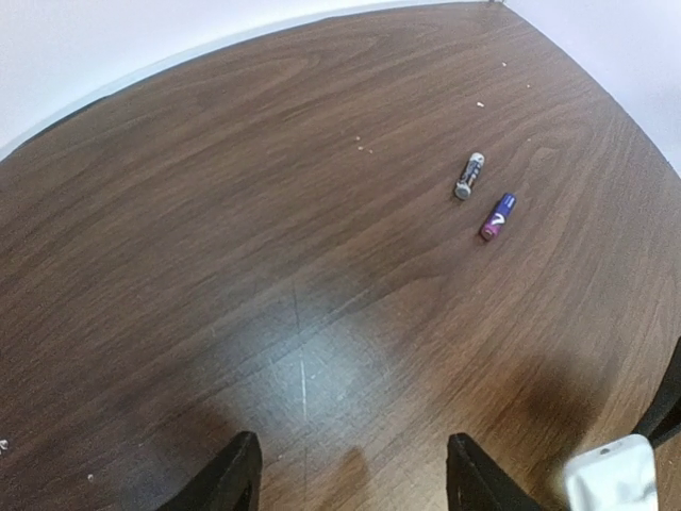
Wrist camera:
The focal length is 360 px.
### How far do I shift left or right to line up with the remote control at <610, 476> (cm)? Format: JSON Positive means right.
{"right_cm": 12.6}

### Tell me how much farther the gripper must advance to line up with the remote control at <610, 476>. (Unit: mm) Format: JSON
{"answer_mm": 7}

